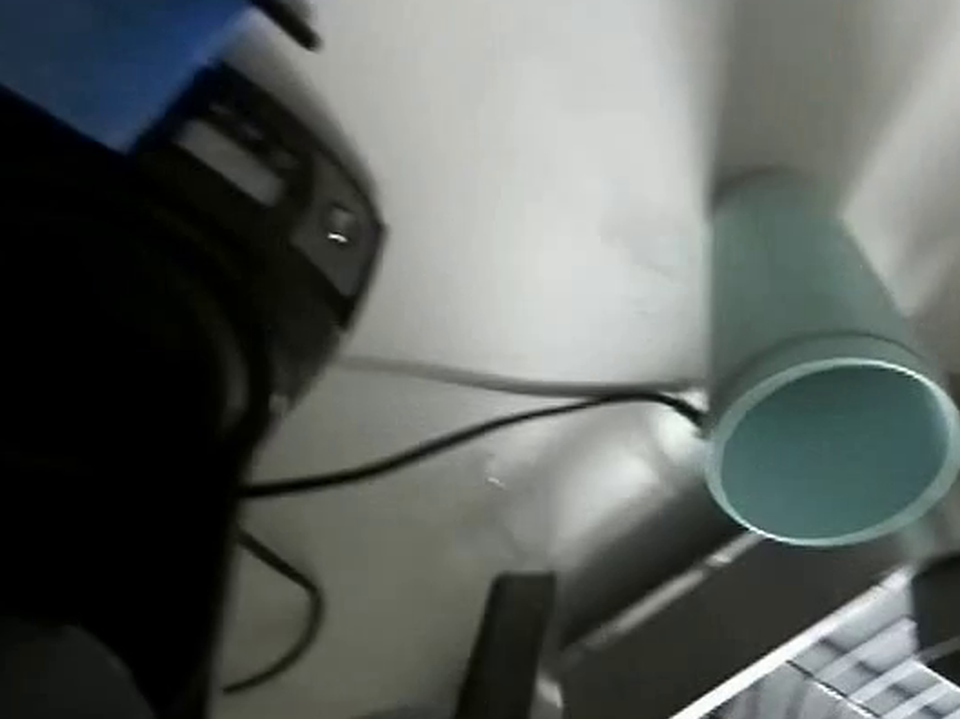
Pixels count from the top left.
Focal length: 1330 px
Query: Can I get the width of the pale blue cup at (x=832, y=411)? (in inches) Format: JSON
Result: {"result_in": 3}
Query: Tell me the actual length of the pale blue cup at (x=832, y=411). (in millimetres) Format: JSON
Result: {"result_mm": 124}
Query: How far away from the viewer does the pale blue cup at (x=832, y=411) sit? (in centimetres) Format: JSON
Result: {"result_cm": 50}
